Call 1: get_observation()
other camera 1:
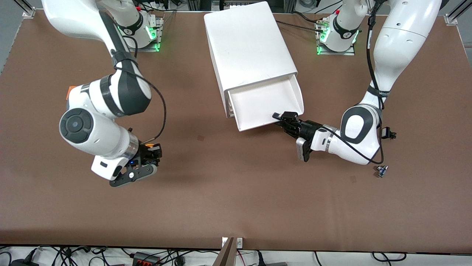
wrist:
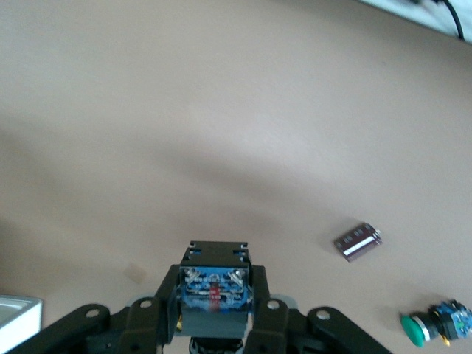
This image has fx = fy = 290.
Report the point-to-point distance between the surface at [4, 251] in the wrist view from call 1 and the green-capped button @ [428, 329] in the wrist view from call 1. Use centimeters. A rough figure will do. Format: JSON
{"answer_cm": 61}

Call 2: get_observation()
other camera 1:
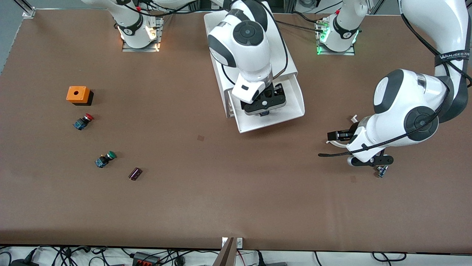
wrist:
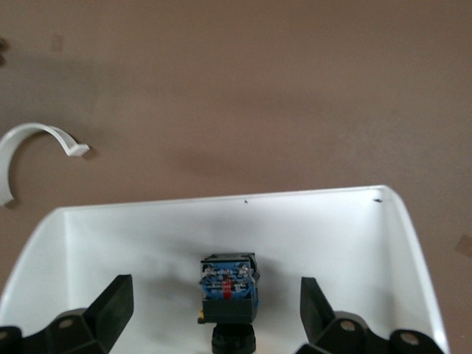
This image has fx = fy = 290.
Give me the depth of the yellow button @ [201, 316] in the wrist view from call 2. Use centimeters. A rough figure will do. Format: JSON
{"answer_cm": 20}

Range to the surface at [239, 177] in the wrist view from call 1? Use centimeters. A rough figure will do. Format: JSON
{"answer_cm": 39}

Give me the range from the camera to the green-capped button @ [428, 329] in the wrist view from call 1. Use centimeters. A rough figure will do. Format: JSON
{"answer_cm": 37}

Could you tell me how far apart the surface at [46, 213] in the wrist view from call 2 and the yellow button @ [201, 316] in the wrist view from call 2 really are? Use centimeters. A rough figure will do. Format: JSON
{"answer_cm": 42}

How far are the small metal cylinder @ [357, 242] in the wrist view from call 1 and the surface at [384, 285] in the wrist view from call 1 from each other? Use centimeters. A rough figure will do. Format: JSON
{"answer_cm": 9}

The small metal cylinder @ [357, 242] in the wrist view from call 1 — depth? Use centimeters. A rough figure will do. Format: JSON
{"answer_cm": 36}

